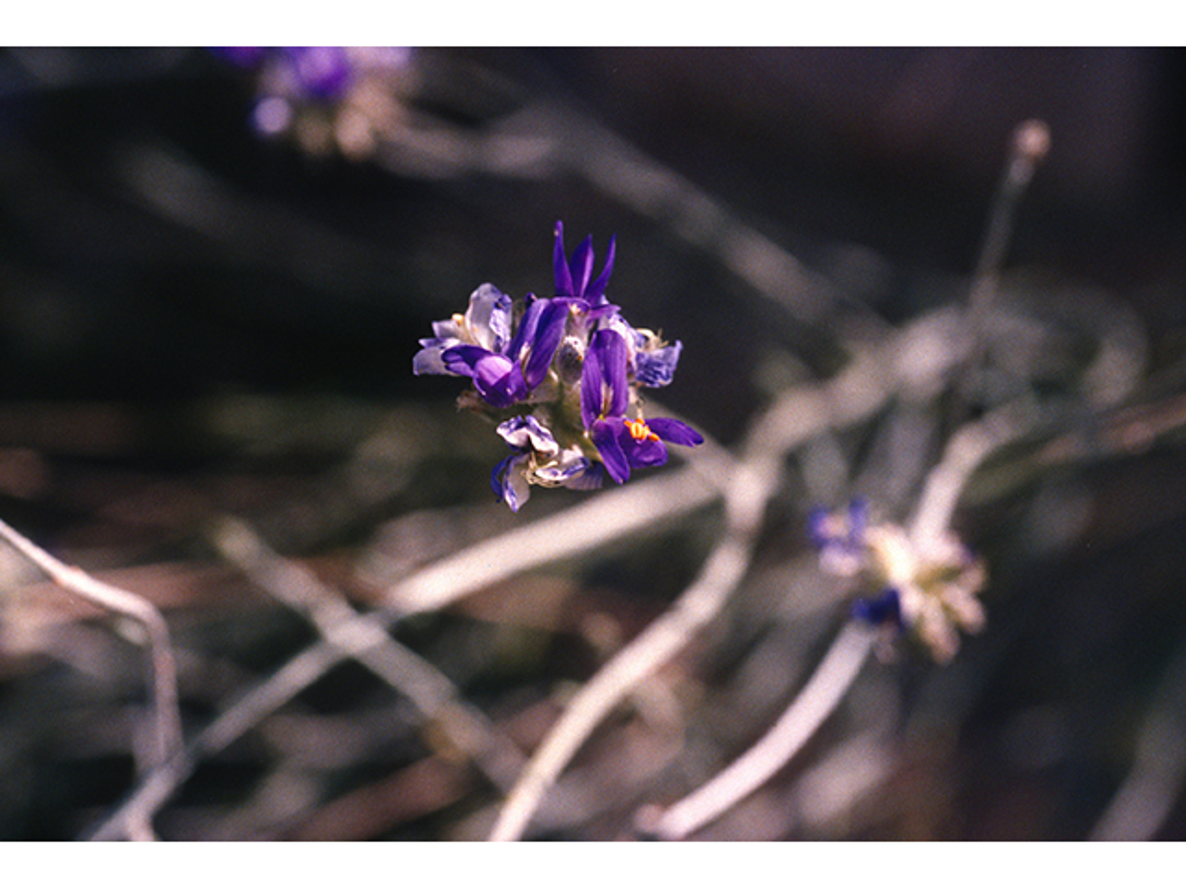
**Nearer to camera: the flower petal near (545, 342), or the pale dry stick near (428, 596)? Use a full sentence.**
The nearer to the camera, of the flower petal near (545, 342) and the pale dry stick near (428, 596), is the flower petal.

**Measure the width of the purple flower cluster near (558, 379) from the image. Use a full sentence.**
The width across the purple flower cluster near (558, 379) works out to 1.5 cm.

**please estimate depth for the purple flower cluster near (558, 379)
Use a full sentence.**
From the lens, the purple flower cluster near (558, 379) is about 6.8 cm away.

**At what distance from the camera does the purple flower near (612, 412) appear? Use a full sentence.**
The purple flower near (612, 412) has a depth from the camera of 6.6 cm.

